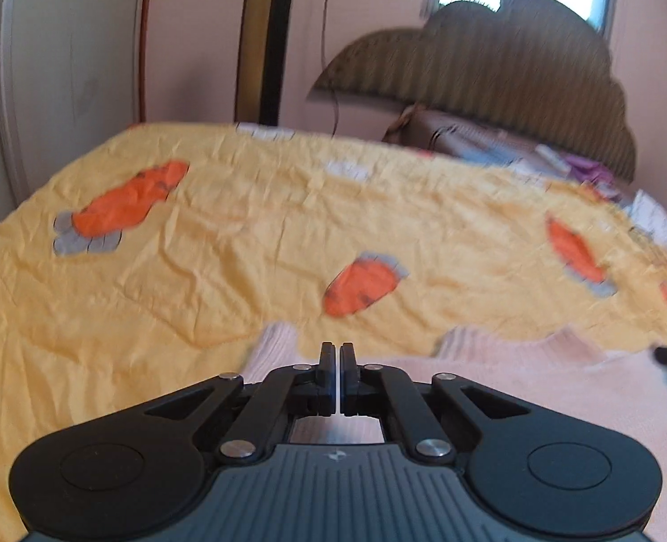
Input: Please report the distance between the lens and the surface at (x=445, y=209). [inches]
Output: Roughly 16 in.
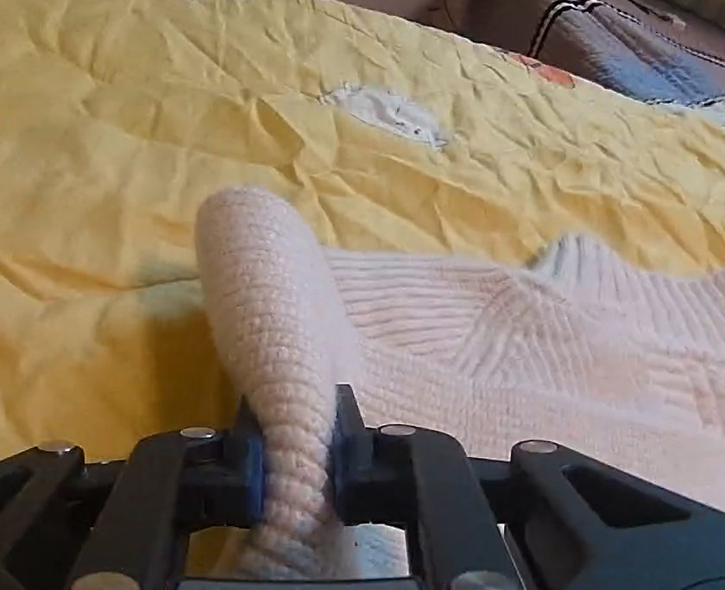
Input: Please report the distance between the lens and the surface at (x=681, y=103). [inches]
Output: Roughly 28 in.
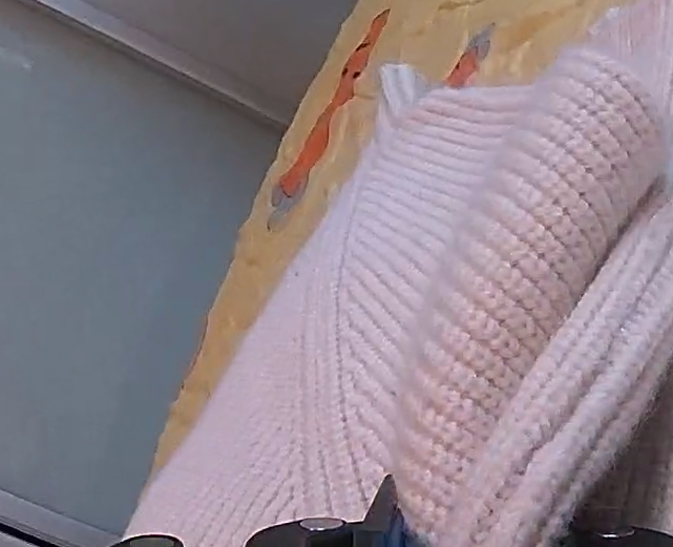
Input: Please report the distance between the lens and the surface at (x=280, y=16). [inches]
Output: Roughly 50 in.
